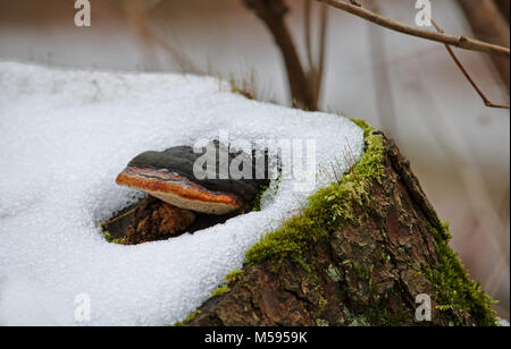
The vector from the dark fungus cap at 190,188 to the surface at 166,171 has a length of 25 mm.
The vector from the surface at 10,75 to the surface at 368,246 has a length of 432 mm.
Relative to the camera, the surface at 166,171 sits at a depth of 445 mm.
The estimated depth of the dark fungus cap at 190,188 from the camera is 436 mm.
